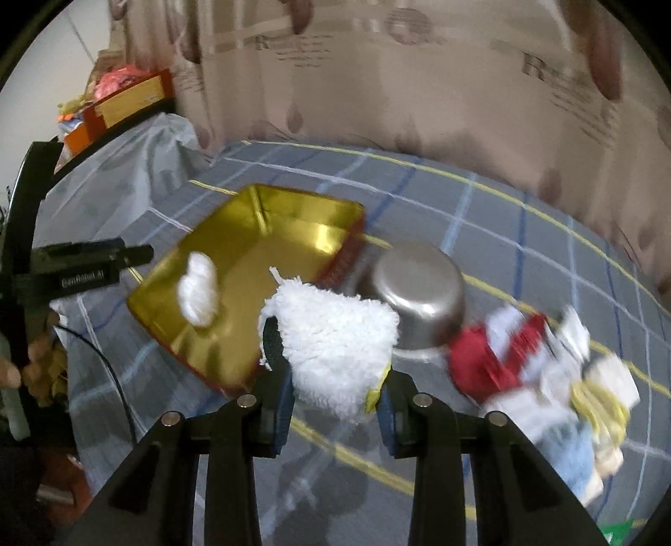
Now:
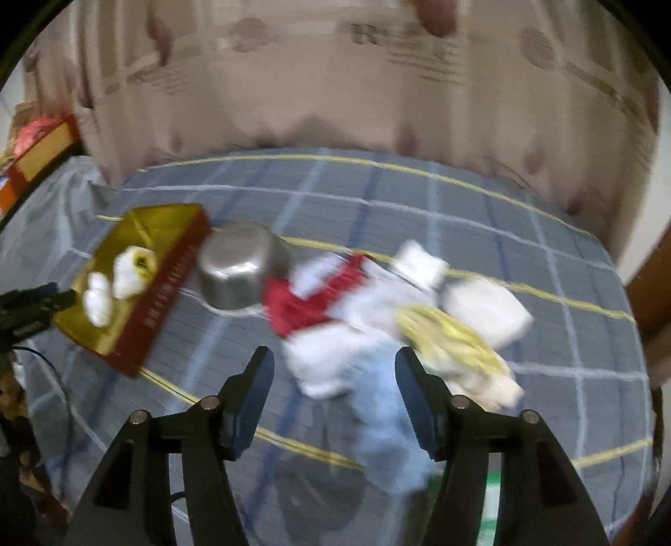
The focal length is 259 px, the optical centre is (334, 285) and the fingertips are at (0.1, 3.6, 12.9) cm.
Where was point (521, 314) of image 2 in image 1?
[635, 394]
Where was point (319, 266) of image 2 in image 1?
[506, 320]
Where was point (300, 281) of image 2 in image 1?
[494, 336]
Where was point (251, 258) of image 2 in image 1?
[443, 295]
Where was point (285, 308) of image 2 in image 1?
[481, 364]
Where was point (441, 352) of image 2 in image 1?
[606, 430]
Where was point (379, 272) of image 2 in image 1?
[552, 337]
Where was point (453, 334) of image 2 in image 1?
[621, 416]
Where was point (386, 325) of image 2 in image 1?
[562, 397]
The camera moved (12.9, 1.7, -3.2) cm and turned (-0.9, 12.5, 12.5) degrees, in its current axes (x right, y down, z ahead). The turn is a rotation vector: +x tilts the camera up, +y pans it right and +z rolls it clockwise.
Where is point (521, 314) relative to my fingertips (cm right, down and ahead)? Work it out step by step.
Match in image 1: (635, 394)
Lens distortion: too large to triangulate
Depth: about 20.6 cm
Right of the camera: about 18.6 cm
Down from the camera: about 2.9 cm
From the fingertips = (right, down, depth) - fingertips = (18.6, 2.9, 20.6) - (0.1, 3.6, 12.9) = (18.5, -0.7, 7.7) cm
If I closed now, would that point be between the fingertips? no
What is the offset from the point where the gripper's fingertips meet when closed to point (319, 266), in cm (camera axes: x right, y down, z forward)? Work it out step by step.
Match in image 1: (506, 320)
Lens distortion: too large to triangulate
Depth: about 26.0 cm
Right of the camera = (x - centre x) * depth / focal length = (319 - 334) * 26.0 / 259 = -1.5 cm
Down from the camera = (y - centre y) * depth / focal length = (266 - 285) * 26.0 / 259 = -1.9 cm
From the fingertips = (right, down, depth) - fingertips = (-1.5, -1.9, 26.0) - (0.1, 3.6, 12.9) = (-1.6, -5.5, 13.1) cm
If I closed now, would that point be between the fingertips? no
